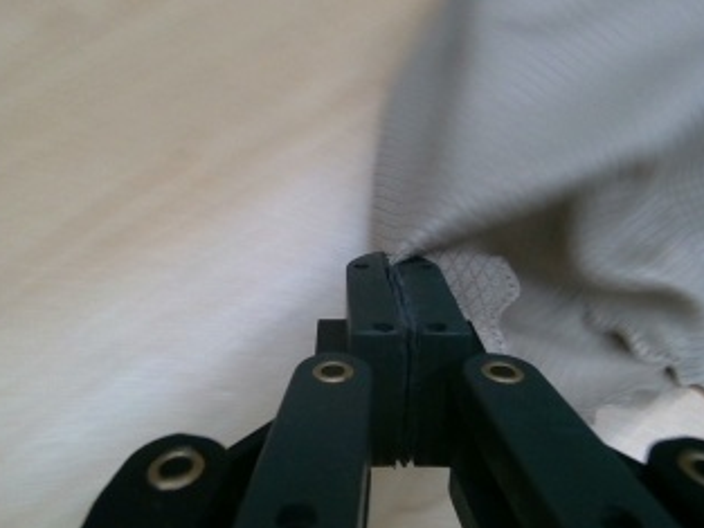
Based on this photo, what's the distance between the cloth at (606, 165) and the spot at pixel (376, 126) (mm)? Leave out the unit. 83
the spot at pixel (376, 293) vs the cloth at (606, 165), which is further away cloth at (606, 165)
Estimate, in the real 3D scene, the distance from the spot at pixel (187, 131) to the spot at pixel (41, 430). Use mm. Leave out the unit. 111
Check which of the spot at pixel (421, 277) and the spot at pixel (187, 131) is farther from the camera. spot at pixel (187, 131)
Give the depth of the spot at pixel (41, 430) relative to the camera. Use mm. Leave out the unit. 132
